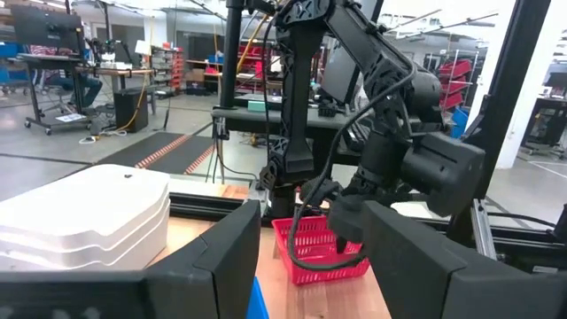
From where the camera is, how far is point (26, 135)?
338.4 centimetres

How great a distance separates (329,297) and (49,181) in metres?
2.925

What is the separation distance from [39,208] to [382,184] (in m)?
0.420

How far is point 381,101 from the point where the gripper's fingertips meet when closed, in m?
0.248

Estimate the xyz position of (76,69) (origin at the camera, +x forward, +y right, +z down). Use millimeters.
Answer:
(3722, -2745, -1215)

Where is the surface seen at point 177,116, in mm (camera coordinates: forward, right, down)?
(4652, -1761, -742)

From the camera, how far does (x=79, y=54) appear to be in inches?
144.81

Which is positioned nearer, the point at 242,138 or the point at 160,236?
the point at 160,236

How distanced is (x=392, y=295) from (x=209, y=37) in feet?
18.324

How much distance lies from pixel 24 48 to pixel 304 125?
4599 millimetres

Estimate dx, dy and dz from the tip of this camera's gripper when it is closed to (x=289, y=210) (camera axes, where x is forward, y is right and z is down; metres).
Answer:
(0.473, -0.003, 0.079)

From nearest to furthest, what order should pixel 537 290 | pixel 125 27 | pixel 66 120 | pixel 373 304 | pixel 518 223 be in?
pixel 537 290, pixel 373 304, pixel 518 223, pixel 66 120, pixel 125 27

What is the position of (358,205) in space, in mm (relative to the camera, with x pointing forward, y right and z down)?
(342, 86, 51)

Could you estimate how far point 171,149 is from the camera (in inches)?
130.85

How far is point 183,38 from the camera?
4907mm

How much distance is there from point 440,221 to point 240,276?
631 mm

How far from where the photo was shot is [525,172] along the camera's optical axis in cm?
359.1

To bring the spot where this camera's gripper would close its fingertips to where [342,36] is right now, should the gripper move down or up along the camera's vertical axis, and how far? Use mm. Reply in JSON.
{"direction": "up", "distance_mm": 190}

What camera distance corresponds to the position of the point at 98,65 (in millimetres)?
3895

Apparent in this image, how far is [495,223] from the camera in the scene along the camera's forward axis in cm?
65.7

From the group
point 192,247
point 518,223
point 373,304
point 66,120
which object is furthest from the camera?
point 66,120

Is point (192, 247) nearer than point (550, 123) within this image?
Yes

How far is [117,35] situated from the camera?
4494 millimetres

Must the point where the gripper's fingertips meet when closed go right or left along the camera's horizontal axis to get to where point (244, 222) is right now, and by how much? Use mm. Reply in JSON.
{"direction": "left", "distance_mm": 22}

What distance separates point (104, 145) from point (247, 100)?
2.979 meters

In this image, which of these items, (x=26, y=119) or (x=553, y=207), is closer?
(x=553, y=207)

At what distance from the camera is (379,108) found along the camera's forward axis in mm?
326
